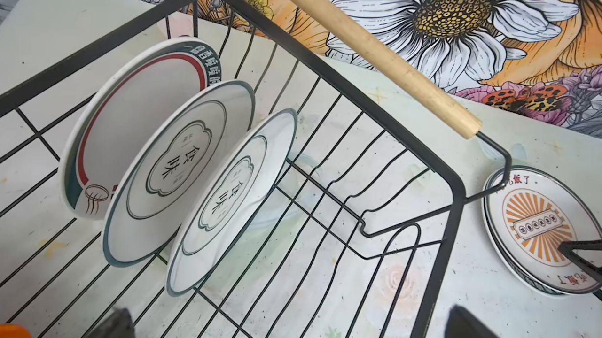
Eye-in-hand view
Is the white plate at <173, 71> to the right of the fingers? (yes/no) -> no
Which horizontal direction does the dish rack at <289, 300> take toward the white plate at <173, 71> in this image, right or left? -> left
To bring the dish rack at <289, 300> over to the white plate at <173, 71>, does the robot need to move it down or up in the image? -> up
